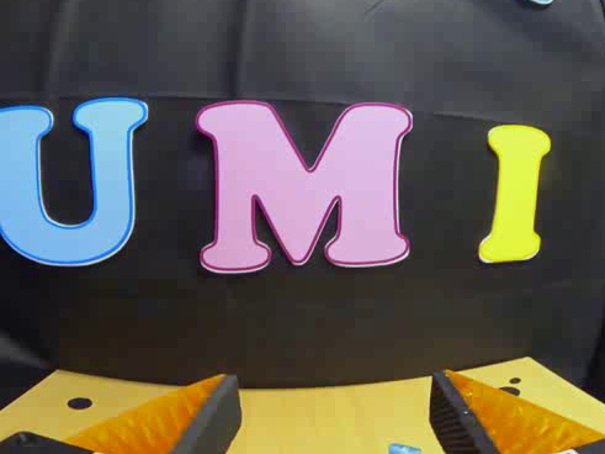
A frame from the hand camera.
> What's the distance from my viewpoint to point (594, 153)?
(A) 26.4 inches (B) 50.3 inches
A
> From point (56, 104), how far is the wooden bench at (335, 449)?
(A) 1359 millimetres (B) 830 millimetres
B
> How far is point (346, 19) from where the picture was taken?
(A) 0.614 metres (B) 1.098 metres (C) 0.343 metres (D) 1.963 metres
A
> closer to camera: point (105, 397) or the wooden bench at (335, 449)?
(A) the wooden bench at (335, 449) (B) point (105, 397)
A
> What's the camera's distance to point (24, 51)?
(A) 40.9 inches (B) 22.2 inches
B
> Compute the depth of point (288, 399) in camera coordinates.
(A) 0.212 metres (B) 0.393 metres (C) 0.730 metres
C
